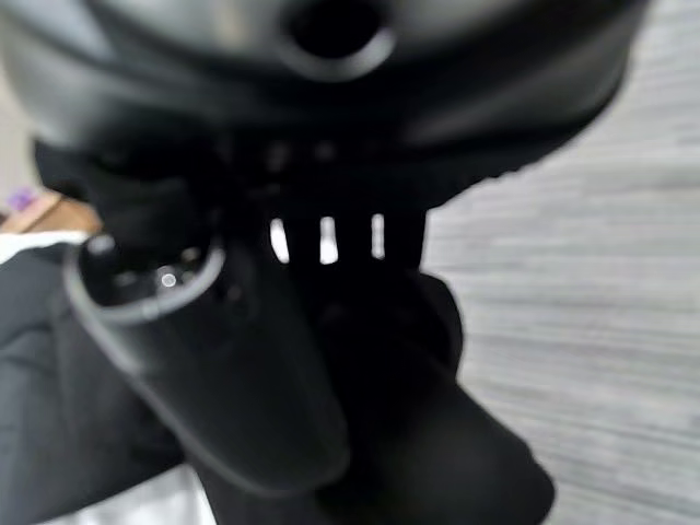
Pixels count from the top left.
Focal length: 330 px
Would you say the spot at (337,434) lies more than 20 centimetres from where the camera is?
a. No
b. Yes
a
depth of the spot at (420,446)
a. 6 centimetres
b. 14 centimetres
c. 1 centimetre
d. 3 centimetres
b
What distance separates the spot at (669,450) from the camera?
a. 25 centimetres
b. 111 centimetres
c. 52 centimetres
c
Say whether the spot at (284,302) sits closer to the lens than the spot at (325,242) does.
a. No
b. Yes
b
How far is the spot at (686,58) from where the picture was taken?
a. 24 centimetres
b. 100 centimetres
c. 12 centimetres
d. 49 centimetres
b
Let me know the depth of the spot at (445,176).
a. 4 centimetres
b. 7 centimetres
b
Estimate, in the real 3D scene, the distance from the spot at (686,58) to the spot at (669,450).
a. 260 centimetres
b. 119 centimetres
b
